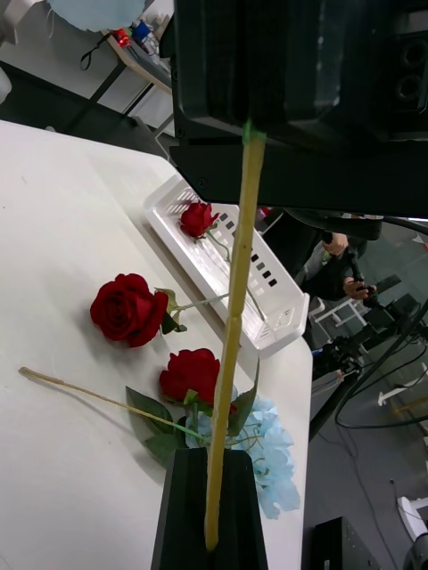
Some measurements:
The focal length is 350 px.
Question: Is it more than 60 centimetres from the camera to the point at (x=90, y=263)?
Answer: No

